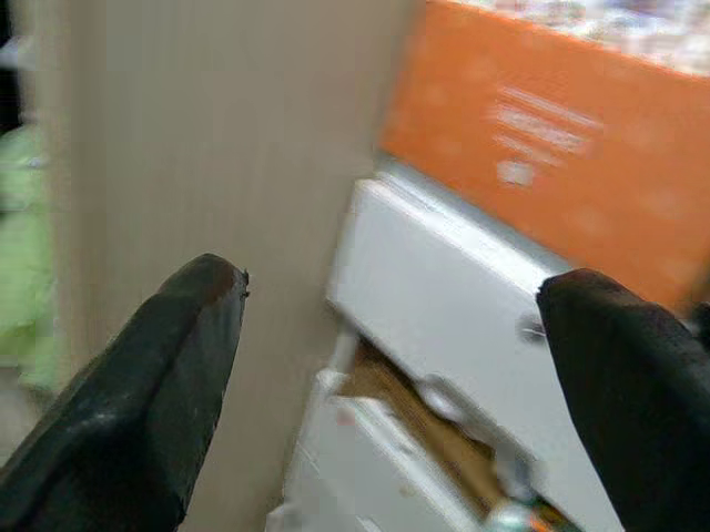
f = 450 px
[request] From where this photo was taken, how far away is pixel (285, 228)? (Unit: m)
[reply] From the viewpoint of this photo, pixel (285, 228) is 0.381 m away.
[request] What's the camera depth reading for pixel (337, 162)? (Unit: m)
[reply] From the look of it, pixel (337, 162) is 0.378 m from the camera.
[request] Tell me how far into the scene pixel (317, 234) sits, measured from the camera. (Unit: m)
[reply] Pixel (317, 234) lies at roughly 0.409 m from the camera.
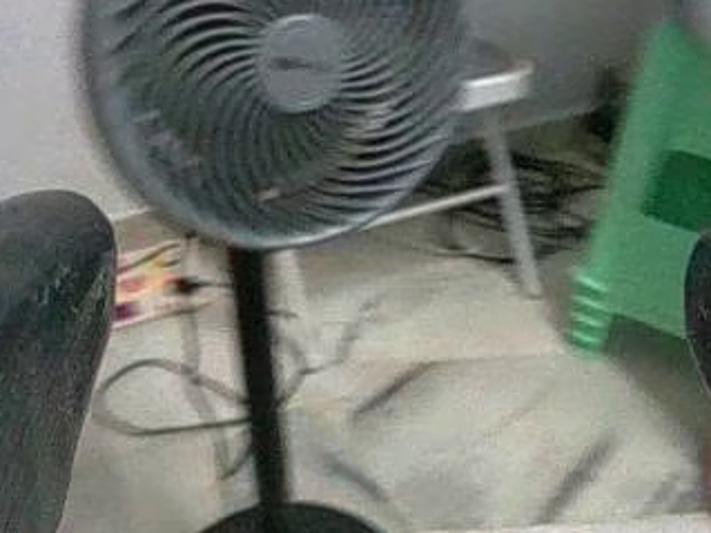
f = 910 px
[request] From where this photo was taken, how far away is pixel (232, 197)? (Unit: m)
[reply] From the viewpoint of this photo, pixel (232, 197) is 0.615 m away.
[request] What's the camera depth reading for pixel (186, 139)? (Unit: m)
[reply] From the look of it, pixel (186, 139) is 0.591 m from the camera.
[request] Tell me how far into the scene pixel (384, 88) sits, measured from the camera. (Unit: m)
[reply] Pixel (384, 88) lies at roughly 0.632 m from the camera.
